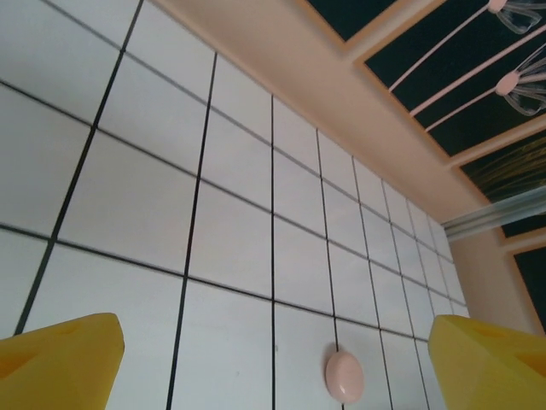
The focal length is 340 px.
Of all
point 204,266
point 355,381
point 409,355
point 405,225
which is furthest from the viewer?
point 405,225

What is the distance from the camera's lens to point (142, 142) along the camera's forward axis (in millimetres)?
298

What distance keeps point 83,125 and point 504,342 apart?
29.2 cm

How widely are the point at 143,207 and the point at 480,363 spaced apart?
25.3 centimetres

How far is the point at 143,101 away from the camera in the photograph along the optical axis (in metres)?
0.317

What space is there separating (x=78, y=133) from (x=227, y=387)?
230mm

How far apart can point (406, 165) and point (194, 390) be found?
591 millimetres

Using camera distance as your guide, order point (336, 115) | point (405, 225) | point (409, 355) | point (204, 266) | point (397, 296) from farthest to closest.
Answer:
point (405, 225)
point (336, 115)
point (397, 296)
point (409, 355)
point (204, 266)

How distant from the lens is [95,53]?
0.300 m

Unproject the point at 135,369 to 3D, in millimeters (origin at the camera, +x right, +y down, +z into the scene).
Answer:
(-91, 108, 224)

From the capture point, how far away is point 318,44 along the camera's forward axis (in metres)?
0.461

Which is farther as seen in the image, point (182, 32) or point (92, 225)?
point (182, 32)

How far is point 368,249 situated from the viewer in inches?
20.31

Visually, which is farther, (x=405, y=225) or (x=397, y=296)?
(x=405, y=225)

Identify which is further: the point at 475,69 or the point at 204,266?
the point at 475,69

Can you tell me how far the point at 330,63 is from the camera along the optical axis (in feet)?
1.593

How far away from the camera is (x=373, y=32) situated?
17.59 inches

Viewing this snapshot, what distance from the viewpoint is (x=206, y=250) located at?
0.302 m

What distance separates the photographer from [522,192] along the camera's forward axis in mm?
772

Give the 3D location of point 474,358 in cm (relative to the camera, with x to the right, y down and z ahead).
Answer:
(4.5, 3.3, 7.4)

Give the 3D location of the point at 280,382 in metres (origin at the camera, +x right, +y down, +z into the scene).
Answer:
(0.008, 0.159, 0.304)

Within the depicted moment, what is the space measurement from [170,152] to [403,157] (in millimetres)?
500

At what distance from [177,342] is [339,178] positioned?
0.373 m
